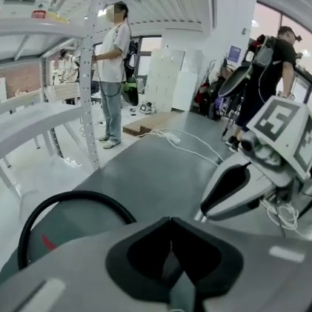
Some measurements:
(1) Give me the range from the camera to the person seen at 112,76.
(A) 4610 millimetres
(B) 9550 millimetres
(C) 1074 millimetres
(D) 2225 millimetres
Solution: (C)
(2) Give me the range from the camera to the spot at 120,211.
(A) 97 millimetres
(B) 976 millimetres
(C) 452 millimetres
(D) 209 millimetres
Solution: (C)
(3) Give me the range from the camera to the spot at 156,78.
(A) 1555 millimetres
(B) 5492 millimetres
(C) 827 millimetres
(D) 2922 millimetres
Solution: (D)
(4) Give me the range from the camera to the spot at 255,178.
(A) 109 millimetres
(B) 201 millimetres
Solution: (A)
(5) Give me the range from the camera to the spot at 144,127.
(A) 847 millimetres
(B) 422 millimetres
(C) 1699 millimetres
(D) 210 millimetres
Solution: (C)
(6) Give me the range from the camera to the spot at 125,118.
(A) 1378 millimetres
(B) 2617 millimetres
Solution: (B)
